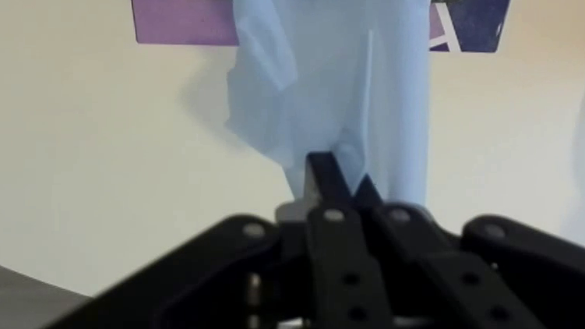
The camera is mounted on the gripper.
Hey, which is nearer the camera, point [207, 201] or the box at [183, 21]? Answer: the box at [183, 21]
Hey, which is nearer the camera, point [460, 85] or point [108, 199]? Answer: point [460, 85]
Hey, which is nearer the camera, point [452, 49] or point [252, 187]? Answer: point [452, 49]
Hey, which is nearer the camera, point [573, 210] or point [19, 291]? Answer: point [573, 210]
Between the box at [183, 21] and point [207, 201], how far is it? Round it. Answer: approx. 29 cm
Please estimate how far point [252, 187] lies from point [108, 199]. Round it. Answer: approx. 16 cm
